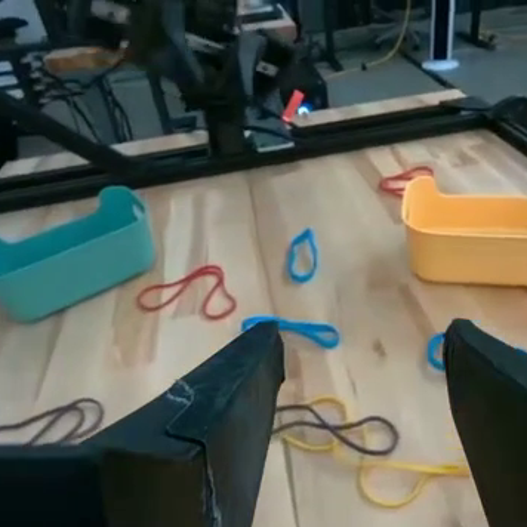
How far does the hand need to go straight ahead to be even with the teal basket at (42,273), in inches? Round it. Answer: Something like 11 in.
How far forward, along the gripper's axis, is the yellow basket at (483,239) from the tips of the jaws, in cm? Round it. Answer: It's 26 cm.
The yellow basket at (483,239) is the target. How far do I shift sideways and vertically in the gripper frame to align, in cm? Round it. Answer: You'd move 11 cm to the right and 6 cm down.
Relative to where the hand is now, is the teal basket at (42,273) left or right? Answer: Looks like left.
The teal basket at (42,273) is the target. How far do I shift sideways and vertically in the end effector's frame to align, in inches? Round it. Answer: The in-plane displacement from the gripper axis to the teal basket at (42,273) amounts to 10 in to the left and 4 in down.
